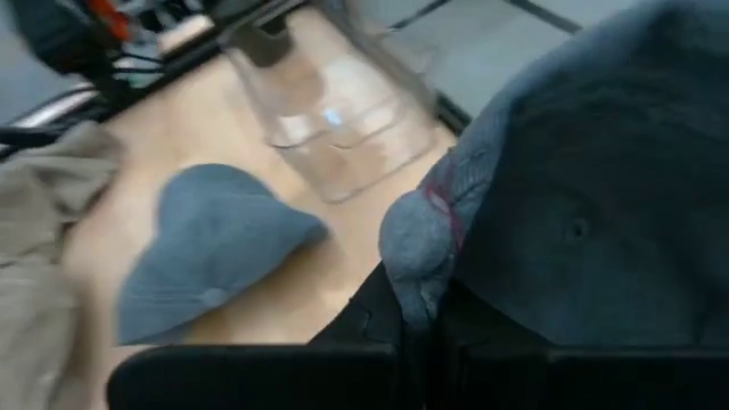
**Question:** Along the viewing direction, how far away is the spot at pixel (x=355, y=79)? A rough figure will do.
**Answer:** approx. 517 mm

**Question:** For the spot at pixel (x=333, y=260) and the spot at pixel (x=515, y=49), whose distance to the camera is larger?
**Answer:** the spot at pixel (x=515, y=49)

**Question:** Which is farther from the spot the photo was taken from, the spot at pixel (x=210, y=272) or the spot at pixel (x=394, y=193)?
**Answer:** the spot at pixel (x=394, y=193)

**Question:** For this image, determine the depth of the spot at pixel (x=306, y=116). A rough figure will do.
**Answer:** approx. 505 mm

